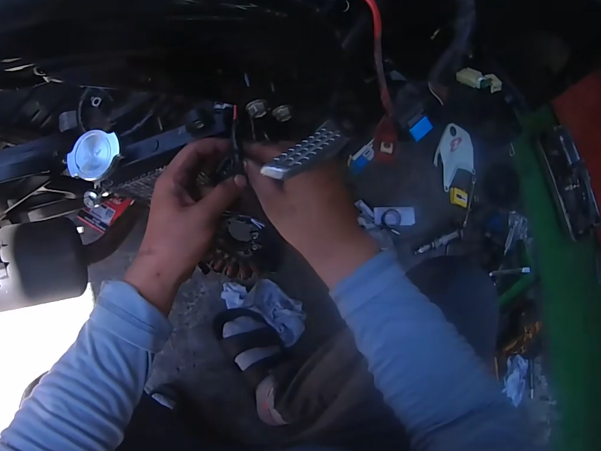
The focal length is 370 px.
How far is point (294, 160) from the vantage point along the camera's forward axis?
0.227 m

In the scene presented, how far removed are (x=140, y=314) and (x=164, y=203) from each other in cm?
10.0

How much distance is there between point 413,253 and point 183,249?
2.043ft

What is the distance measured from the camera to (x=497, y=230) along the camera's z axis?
2.816 ft

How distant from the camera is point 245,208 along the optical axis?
390 millimetres

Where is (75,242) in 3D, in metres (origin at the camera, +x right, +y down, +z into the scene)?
(-0.272, 0.024, 0.384)

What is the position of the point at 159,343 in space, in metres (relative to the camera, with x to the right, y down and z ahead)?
(-0.123, 0.109, 0.298)

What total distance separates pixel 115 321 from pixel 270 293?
0.481 m

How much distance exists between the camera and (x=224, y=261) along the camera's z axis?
417 millimetres

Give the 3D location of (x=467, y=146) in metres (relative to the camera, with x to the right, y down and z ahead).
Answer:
(0.449, -0.197, 0.879)

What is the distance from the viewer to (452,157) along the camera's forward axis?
0.856 metres

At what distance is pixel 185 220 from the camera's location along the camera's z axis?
0.303 m

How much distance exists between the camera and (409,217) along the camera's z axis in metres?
0.819

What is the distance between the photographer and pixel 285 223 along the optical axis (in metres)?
0.330

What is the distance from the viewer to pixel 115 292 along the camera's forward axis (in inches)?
10.83
